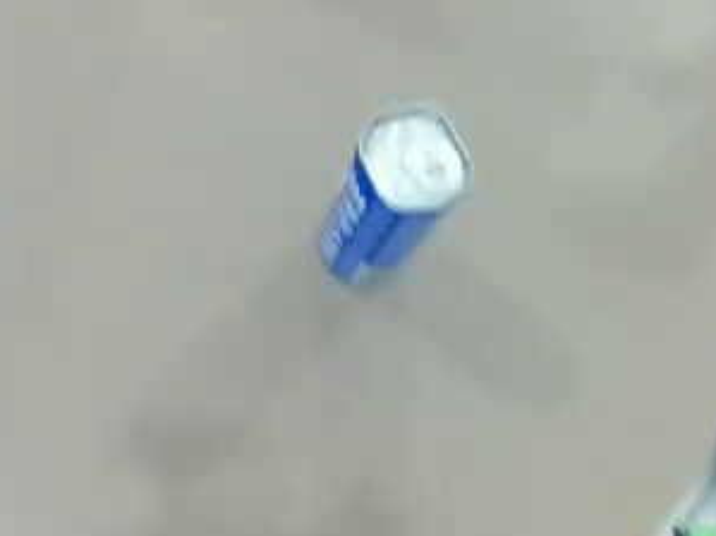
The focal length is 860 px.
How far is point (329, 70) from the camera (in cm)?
51.7
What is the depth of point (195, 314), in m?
0.467
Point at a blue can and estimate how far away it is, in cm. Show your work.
Location: (410, 171)
Endpoints: (352, 163), (428, 229)
Apparent size = √((428 - 352)² + (229 - 163)²) = 101 px
Actual size ≈ 4.6 cm
Depth = focal length × actual size / apparent size = 860 × 4.6 / 101 = 39.2 cm
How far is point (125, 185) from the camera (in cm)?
47.2
